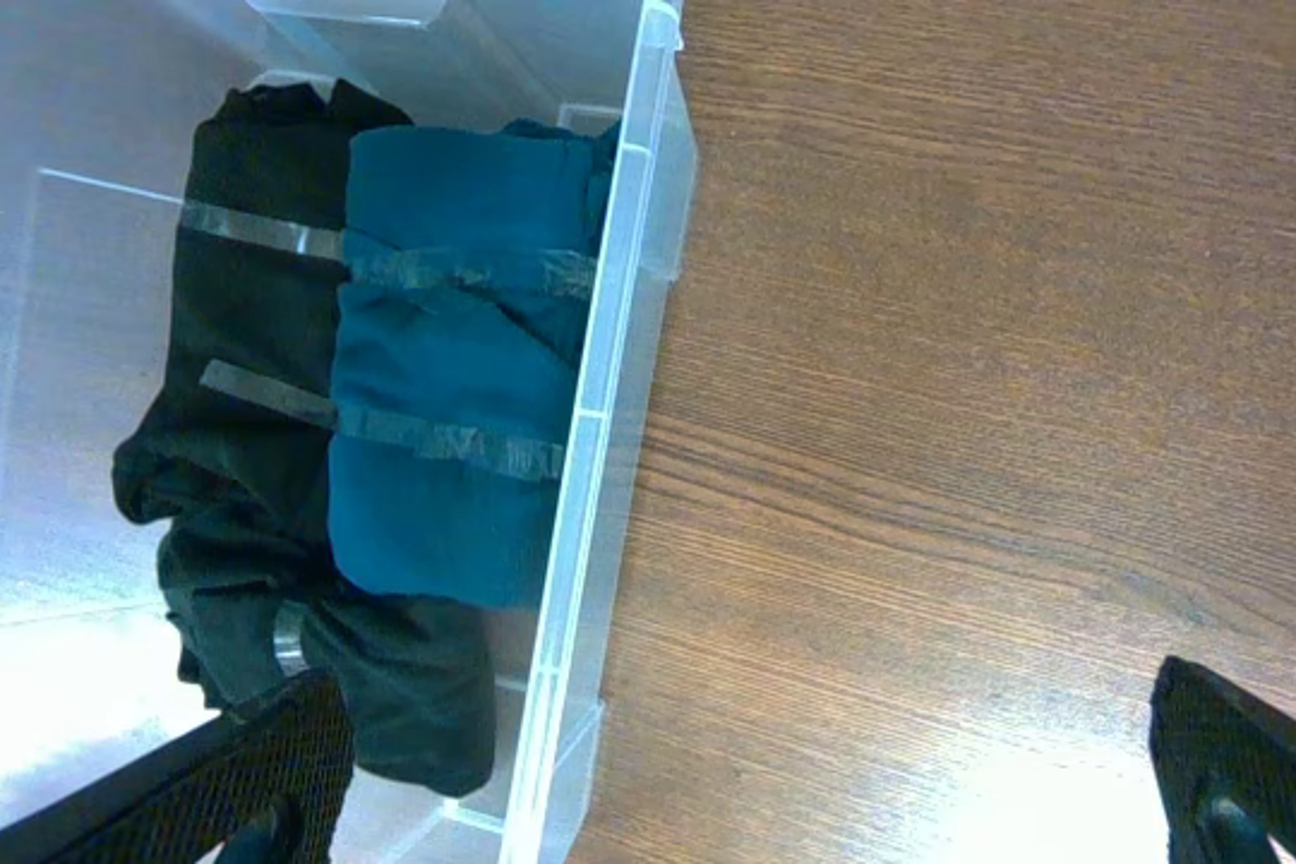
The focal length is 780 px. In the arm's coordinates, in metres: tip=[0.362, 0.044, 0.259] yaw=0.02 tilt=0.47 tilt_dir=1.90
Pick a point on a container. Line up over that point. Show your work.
Container: pixel (94, 80)
Going straight down, the gripper lands at: (811, 514)
Error right in the picture: about -0.299 m
Error up in the picture: about 0.183 m
Picture right, in the arm's axes = (cos(yaw), sin(yaw)) = (cos(0.02), sin(0.02)) = (1.000, 0.020)
Picture up, in the arm's axes = (-sin(yaw), cos(yaw)) = (-0.020, 1.000)
Move = error right * picture right + error up * picture up = -0.299 * (1.000, 0.020) + 0.183 * (-0.020, 1.000) = (-0.303, 0.177) m
Target = tip + move = (0.362, 0.044) + (-0.303, 0.177) = (0.059, 0.221) m
Distance to move = sqrt((-0.303)^2 + 0.177^2) = 0.351 m
Already lined up (within 0.02 m)? 0.351 >= 0.02, so no
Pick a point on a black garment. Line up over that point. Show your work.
Black garment: pixel (217, 464)
Going straight down, the gripper lands at: (811, 514)
Error right in the picture: about -0.251 m
Error up in the picture: about 0.021 m
Picture right, in the arm's axes = (cos(yaw), sin(yaw)) = (cos(0.02), sin(0.02)) = (1.000, 0.020)
Picture up, in the arm's axes = (-sin(yaw), cos(yaw)) = (-0.020, 1.000)
Move = error right * picture right + error up * picture up = -0.251 * (1.000, 0.020) + 0.021 * (-0.020, 1.000) = (-0.251, 0.016) m
Target = tip + move = (0.362, 0.044) + (-0.251, 0.016) = (0.111, 0.060) m
Distance to move = sqrt((-0.251)^2 + 0.016^2) = 0.252 m
Already lined up (within 0.02 m)? 0.252 >= 0.02, so no
